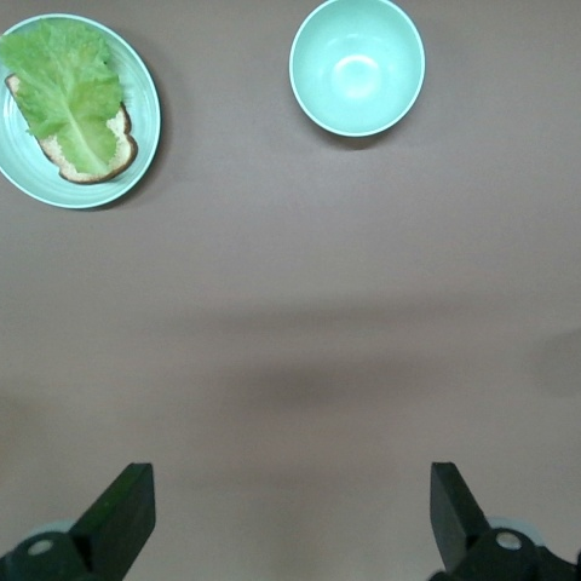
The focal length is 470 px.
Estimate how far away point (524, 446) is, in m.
0.592
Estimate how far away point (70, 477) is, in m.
0.605
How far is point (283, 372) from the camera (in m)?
0.576
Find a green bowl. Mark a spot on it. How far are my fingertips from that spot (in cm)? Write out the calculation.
Where the fingertips would meet: at (293, 473), depth ≈ 16.4 cm
Green bowl: at (357, 65), depth ≈ 50.3 cm
Ahead = object depth − fingertip depth = 50.3 − 16.4 = 33.9 cm
Right of the fingertips ≈ 4.7 cm
Down from the fingertips ≈ -31.0 cm
Total distance = √(ahead² + right² + down²) = √(33.9² + 4.7² + (-31.0)²) = 46.2 cm
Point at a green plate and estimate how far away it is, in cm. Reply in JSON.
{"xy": [142, 145], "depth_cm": 52.0}
